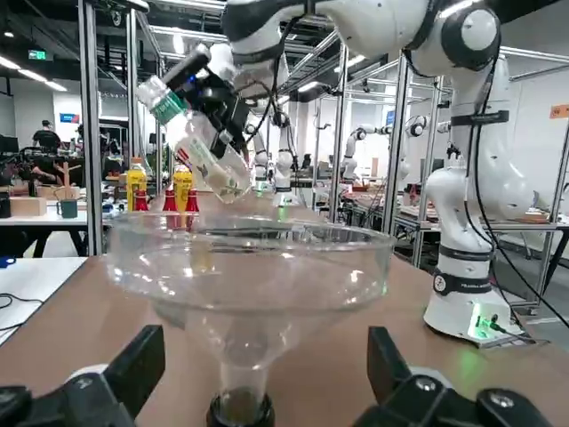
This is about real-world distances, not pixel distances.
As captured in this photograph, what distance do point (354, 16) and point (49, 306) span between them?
935 mm

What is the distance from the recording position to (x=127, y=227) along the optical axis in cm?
12.0

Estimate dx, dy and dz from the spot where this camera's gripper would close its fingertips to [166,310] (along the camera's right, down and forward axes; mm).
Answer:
(-31, -21, -44)

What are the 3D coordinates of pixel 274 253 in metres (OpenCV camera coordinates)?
(-0.004, 0.011, 0.109)

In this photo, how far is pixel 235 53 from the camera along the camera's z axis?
57.0 centimetres

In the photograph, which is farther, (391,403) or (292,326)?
(292,326)

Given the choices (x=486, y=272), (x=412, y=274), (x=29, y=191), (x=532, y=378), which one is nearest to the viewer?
(x=532, y=378)

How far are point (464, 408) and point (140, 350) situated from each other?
0.102 meters

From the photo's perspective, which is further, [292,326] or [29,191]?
[29,191]

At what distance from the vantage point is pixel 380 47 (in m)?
0.589

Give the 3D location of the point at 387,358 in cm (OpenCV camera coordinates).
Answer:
(3.3, 4.5, 11.1)

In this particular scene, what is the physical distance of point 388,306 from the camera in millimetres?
957

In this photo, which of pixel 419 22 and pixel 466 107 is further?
pixel 466 107

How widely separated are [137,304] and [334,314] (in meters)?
0.890

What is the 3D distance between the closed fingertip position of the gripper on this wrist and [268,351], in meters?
0.028

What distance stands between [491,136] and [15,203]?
7.174ft

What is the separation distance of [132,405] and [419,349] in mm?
751

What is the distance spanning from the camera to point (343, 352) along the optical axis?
72.0 cm

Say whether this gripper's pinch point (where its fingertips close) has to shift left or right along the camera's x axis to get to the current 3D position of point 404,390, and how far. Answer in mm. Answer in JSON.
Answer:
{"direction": "right", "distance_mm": 40}

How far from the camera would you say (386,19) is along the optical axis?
1.807 ft

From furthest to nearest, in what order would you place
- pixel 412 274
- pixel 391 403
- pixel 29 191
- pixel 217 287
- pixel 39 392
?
pixel 29 191, pixel 412 274, pixel 39 392, pixel 217 287, pixel 391 403

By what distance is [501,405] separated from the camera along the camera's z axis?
0.086m

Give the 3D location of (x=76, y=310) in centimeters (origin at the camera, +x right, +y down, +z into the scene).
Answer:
(-51.8, 22.6, 84.3)

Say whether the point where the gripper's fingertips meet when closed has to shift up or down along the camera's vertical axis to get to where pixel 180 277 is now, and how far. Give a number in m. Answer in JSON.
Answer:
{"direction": "up", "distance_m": 0.031}

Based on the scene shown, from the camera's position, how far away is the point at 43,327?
753mm

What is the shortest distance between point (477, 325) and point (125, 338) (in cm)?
77.8

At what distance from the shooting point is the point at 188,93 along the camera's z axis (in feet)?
1.945
